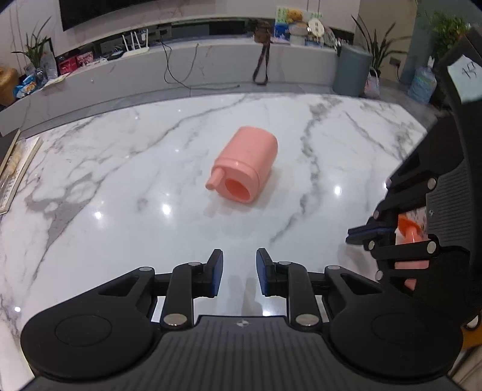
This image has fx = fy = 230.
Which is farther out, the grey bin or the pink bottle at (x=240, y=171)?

The grey bin

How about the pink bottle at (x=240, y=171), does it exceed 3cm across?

Yes

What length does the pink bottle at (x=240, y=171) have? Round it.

Approx. 9cm

